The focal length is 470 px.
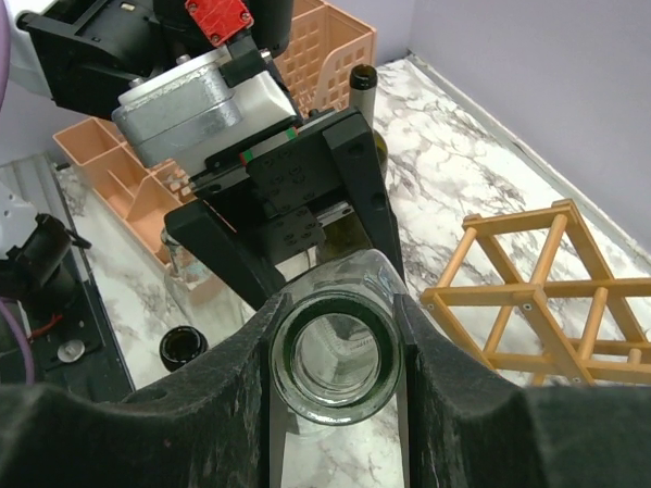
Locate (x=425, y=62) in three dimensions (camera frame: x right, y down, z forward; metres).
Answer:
(0.216, -0.392, 1.000)

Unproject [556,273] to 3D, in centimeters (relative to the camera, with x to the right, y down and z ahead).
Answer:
(34.6, 4.4, 67.8)

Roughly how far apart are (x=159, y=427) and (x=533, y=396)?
0.038 m

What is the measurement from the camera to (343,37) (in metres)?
0.596

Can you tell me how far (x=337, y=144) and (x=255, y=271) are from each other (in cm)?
7.9

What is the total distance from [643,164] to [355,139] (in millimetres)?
639

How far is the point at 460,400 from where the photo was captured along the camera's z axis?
0.214ft

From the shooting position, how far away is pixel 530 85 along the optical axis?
2.566 feet

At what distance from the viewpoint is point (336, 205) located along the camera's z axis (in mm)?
263

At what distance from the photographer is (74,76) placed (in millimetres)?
278

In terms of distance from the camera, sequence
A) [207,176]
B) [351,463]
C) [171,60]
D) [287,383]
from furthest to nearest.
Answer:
1. [351,463]
2. [171,60]
3. [207,176]
4. [287,383]

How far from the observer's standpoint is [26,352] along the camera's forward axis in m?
0.583

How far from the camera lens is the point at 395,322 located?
0.120 meters

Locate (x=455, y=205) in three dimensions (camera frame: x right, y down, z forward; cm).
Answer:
(21.2, -6.2, 75.2)

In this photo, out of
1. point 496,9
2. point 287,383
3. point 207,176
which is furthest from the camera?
point 496,9

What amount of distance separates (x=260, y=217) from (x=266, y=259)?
0.084 feet

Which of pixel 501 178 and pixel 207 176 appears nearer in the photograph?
pixel 207 176

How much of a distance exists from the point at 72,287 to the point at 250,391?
622mm

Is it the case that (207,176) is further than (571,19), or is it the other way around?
(571,19)

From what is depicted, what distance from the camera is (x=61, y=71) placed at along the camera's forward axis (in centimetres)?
27.8

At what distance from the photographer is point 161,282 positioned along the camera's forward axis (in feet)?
2.186

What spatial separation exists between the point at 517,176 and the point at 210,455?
2.695 ft

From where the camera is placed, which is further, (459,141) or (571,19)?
(459,141)
